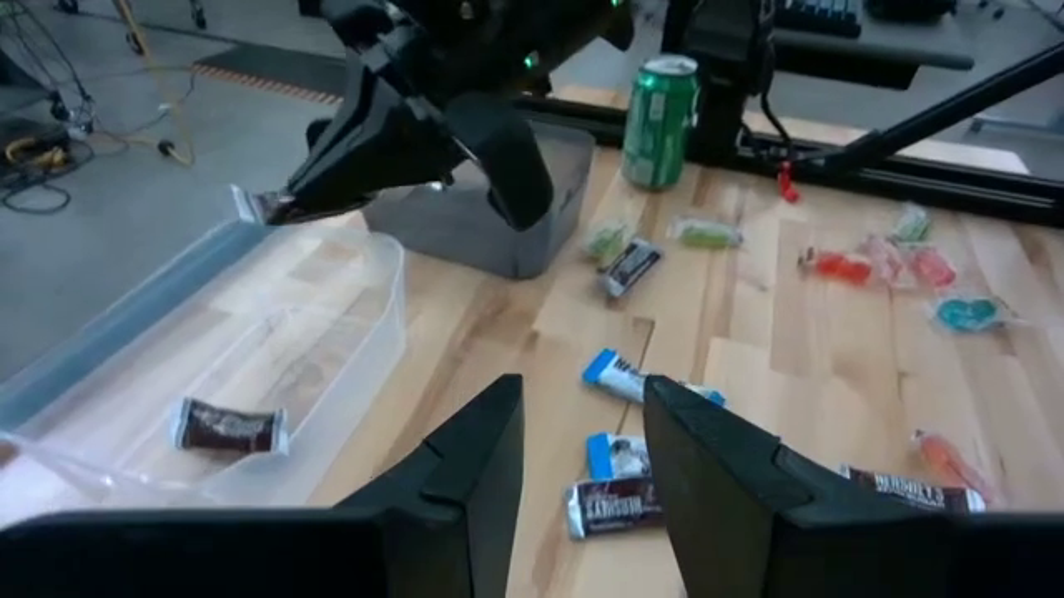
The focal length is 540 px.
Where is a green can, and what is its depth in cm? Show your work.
Location: (662, 107)
Endpoints: (646, 189), (673, 55)
Span in pixels = √((673 - 646)² + (189 - 55)²) = 137 px
Real span ≈ 12.9 cm
Depth = focal length · real span / span in pixels = 540 · 12.9 / 137 = 50.8 cm
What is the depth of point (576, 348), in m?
0.399
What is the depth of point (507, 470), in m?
0.081
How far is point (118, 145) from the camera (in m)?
2.424
